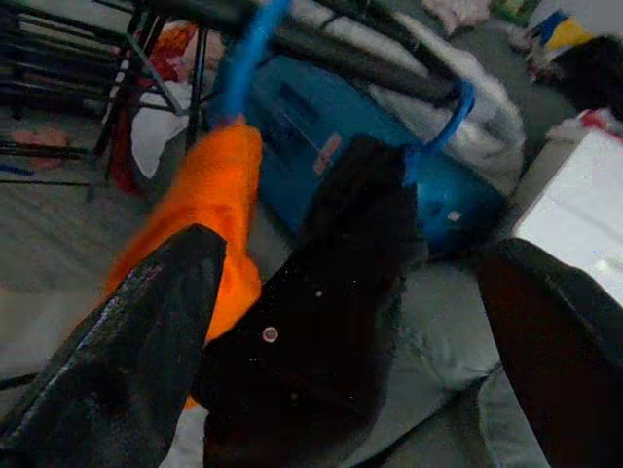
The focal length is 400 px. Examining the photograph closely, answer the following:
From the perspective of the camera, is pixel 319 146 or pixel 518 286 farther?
pixel 319 146

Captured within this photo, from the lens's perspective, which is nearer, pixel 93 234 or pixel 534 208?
pixel 534 208

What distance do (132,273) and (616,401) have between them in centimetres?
8.4

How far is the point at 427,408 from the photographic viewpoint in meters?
0.543

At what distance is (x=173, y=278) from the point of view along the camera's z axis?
0.236 ft

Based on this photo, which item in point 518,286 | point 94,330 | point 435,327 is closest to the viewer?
point 94,330

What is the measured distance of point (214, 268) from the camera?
0.093 m

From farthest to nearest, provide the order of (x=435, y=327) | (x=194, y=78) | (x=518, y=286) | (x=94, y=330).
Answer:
(x=194, y=78) → (x=435, y=327) → (x=518, y=286) → (x=94, y=330)

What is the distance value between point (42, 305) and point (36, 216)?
0.963ft

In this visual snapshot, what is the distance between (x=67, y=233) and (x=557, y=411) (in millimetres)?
1177

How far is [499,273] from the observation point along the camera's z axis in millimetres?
91

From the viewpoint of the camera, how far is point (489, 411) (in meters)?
0.479

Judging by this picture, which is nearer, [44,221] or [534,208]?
[534,208]

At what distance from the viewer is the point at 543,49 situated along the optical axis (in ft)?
3.119

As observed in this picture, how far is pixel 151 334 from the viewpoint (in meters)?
0.063

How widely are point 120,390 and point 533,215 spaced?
632 mm

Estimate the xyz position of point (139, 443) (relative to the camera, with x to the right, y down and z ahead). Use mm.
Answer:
(-28, 35, 64)

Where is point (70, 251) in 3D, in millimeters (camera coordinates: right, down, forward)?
(-609, 59, 994)

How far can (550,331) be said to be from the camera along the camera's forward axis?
2.91 inches

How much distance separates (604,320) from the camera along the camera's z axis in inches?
2.58

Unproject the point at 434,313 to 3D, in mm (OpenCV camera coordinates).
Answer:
(172, 118, 544)

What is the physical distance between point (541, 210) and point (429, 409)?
0.330 metres

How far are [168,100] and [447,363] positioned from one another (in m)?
0.671
